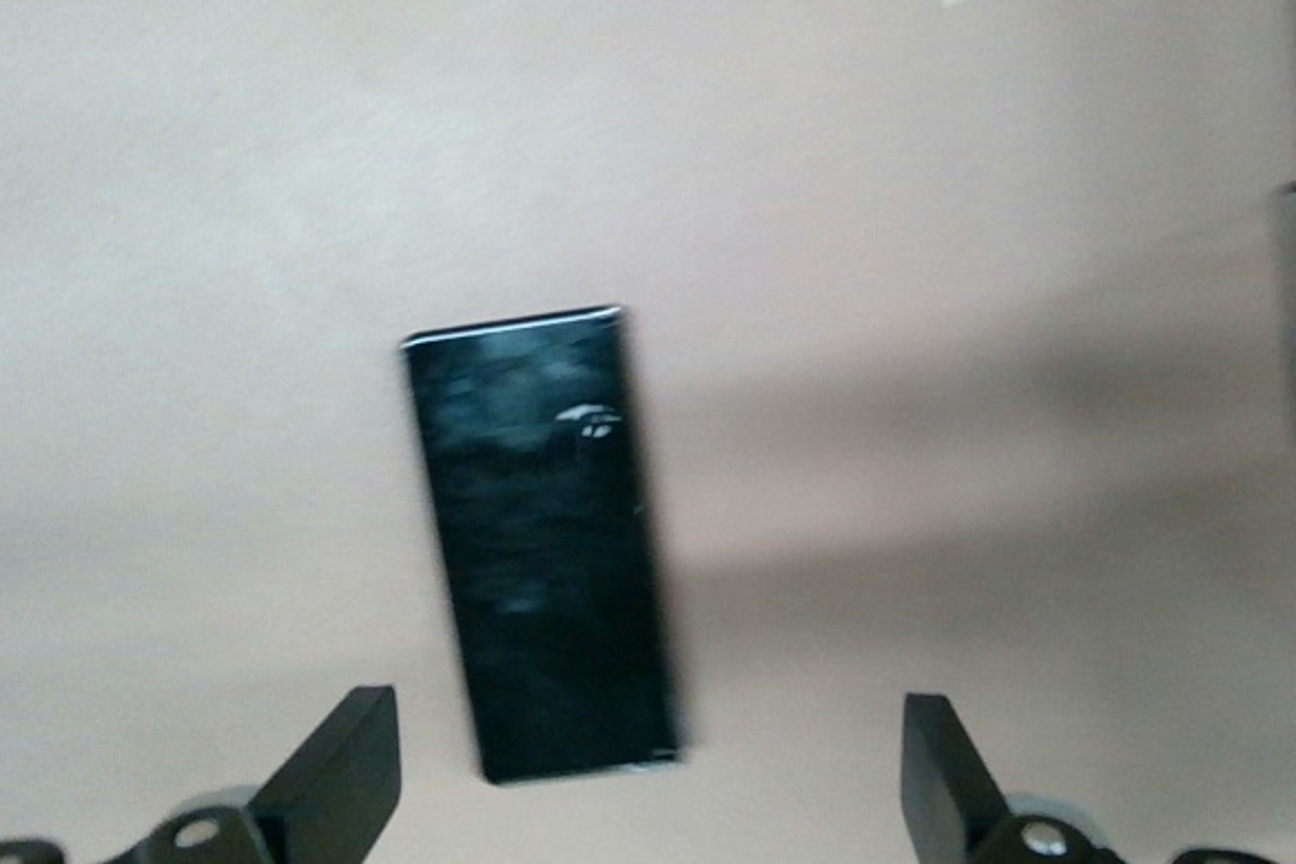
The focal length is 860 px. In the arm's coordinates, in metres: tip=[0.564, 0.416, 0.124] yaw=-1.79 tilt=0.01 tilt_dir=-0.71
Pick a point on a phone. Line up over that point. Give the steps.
Phone: at (523, 408)
Spot straight below the gripper: (678, 534)
Error right in the image ≈ -0.050 m
Error up in the image ≈ 0.044 m
Image right, in the arm's axes = (cos(yaw), sin(yaw)) = (cos(-1.79), sin(-1.79)) = (-0.217, -0.976)
Image up, in the arm's axes = (-sin(yaw), cos(yaw)) = (0.976, -0.217)
Move = error right * image right + error up * image up = -0.050 * (-0.217, -0.976) + 0.044 * (0.976, -0.217) = (0.054, 0.039) m
Target = tip + move = (0.564, 0.416) + (0.054, 0.039) = (0.618, 0.455) m
Distance to move = sqrt(0.054^2 + 0.039^2) = 0.067 m
Lined up already (within 0.02 m)? 0.067 >= 0.02, so no
